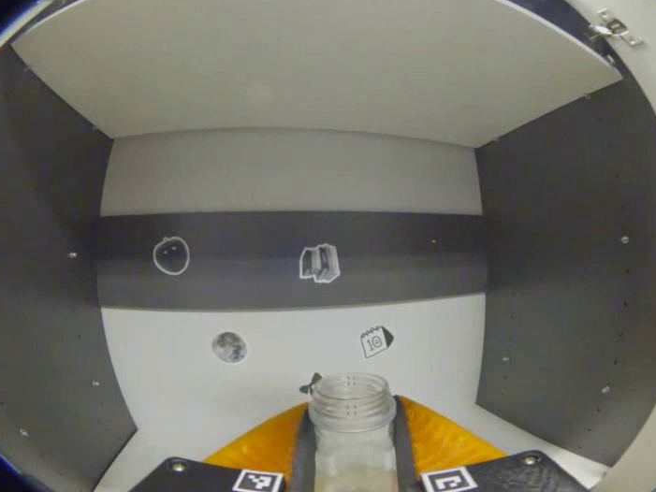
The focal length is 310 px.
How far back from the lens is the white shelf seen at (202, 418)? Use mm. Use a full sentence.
The white shelf seen at (202, 418) lies at roughly 299 millimetres from the camera.
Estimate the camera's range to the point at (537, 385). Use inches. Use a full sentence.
The point at (537, 385) has a depth from the camera of 10.1 inches.
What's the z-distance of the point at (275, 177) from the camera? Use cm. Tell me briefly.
The point at (275, 177) is at a depth of 33.4 centimetres.
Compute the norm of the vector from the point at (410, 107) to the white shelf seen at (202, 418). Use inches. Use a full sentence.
The 3D distance between the point at (410, 107) and the white shelf seen at (202, 418) comes to 19.3 inches.
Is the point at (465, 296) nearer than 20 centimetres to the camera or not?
No
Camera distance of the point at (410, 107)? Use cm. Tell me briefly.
The point at (410, 107) sits 28.3 centimetres from the camera.
